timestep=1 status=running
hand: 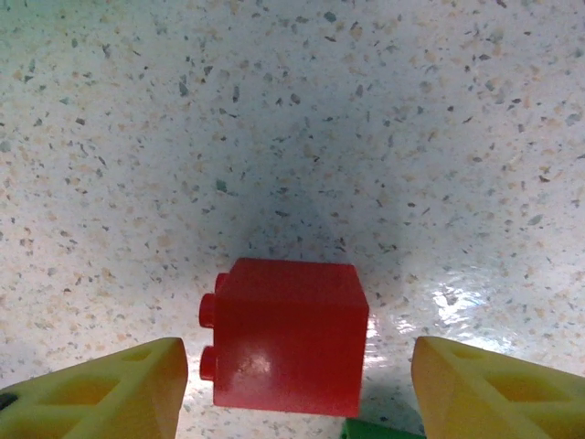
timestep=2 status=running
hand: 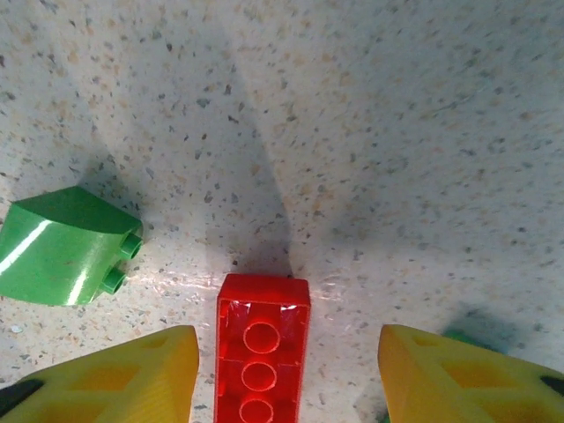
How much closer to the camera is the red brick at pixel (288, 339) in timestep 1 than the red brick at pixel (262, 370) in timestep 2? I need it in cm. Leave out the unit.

3.5

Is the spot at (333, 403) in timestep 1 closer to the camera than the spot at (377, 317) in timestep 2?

Yes

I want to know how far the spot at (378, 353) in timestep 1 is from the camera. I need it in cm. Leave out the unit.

12.3

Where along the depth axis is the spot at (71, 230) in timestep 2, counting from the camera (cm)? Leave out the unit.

10.7

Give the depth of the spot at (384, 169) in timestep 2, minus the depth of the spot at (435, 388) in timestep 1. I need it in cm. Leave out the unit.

4.7

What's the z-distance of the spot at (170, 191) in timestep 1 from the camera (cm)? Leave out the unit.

11.5

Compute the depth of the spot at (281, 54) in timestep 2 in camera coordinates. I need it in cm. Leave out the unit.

11.8

